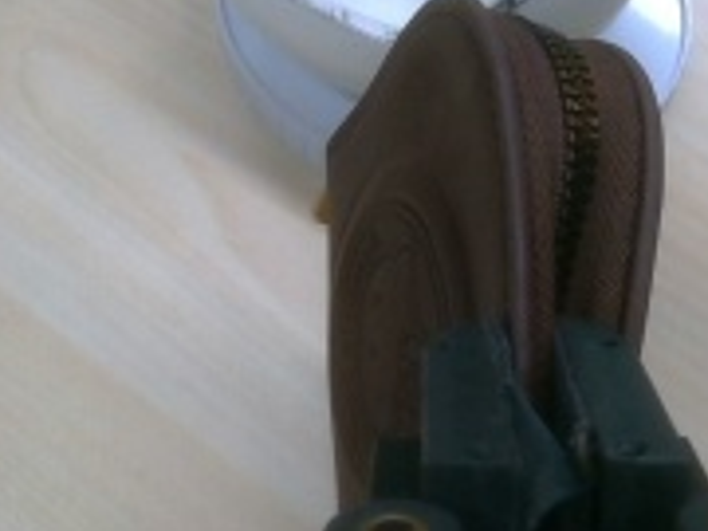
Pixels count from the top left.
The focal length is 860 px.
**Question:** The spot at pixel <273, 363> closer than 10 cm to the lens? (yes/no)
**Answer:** no

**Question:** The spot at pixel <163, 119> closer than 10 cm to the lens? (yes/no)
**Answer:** no

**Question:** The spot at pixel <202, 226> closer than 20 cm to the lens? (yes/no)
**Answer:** no

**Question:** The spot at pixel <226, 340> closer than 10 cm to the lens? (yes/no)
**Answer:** no

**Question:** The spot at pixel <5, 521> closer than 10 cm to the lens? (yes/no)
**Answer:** no

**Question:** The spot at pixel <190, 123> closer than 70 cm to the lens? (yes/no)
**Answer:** yes

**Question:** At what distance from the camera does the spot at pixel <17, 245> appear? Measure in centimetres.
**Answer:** 27.2 cm

